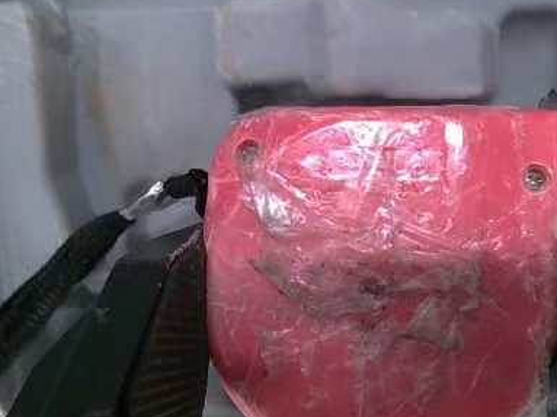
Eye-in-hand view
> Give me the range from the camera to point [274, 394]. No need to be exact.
~9cm
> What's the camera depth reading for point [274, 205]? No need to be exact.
~9cm
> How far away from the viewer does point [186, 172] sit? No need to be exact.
~11cm
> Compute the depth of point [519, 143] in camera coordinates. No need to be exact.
~8cm
